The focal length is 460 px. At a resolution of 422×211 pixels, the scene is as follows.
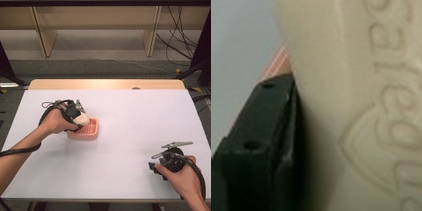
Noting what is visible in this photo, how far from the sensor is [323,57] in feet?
0.272

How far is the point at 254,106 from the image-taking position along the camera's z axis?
0.088 m

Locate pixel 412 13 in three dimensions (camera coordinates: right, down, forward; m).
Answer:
(0.017, -0.016, 0.078)

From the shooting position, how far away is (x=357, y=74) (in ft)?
0.265

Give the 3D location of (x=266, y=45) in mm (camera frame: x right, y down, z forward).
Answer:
(-18, -23, 172)

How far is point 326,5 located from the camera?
0.264 ft

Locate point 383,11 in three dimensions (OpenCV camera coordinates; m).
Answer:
(0.012, -0.017, 0.079)

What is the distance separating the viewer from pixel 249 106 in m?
0.088

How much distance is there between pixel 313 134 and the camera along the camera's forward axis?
0.088 m

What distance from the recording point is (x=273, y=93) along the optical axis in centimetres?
9.3

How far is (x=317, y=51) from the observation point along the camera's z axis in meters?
0.083

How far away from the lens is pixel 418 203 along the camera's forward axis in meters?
0.081
